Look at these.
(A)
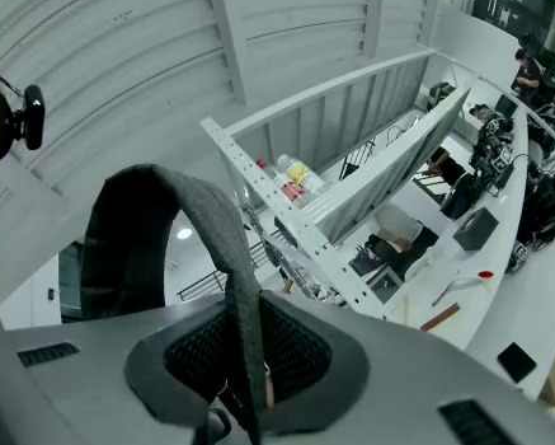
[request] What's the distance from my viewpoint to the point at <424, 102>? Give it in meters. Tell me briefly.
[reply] Looks like 1.341 m.
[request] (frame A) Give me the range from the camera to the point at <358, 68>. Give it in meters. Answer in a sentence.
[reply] It's roughly 1.991 m from the lens.
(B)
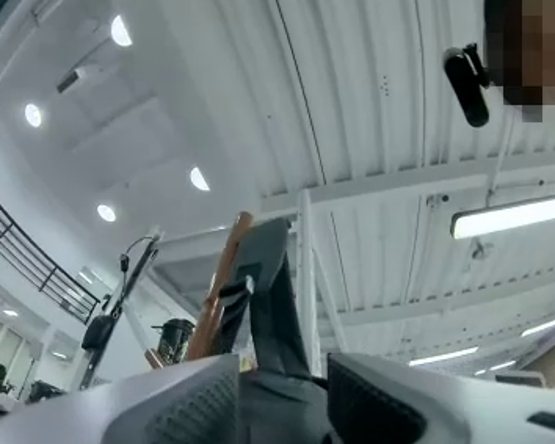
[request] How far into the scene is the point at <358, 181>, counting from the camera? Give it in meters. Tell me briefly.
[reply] Around 1.556 m.
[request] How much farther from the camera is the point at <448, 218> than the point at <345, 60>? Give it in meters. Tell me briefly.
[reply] Something like 0.549 m.
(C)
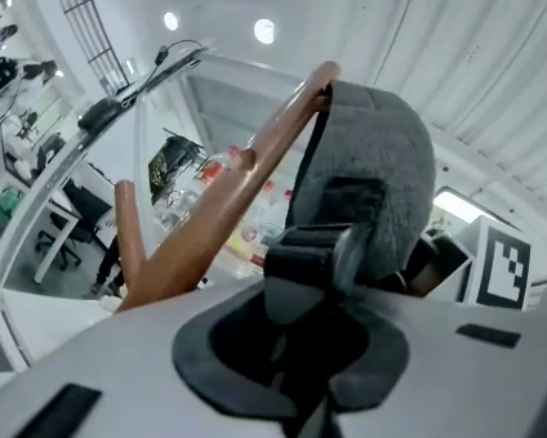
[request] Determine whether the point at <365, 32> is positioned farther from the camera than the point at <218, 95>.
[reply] yes
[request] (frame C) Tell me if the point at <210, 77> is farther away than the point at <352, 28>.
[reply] no
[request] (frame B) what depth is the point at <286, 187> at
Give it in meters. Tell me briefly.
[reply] About 1.698 m from the camera.
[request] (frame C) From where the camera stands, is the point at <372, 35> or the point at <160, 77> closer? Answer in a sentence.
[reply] That would be the point at <160, 77>.
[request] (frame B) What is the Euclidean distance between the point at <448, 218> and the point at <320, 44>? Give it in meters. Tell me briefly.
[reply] About 1.593 m.
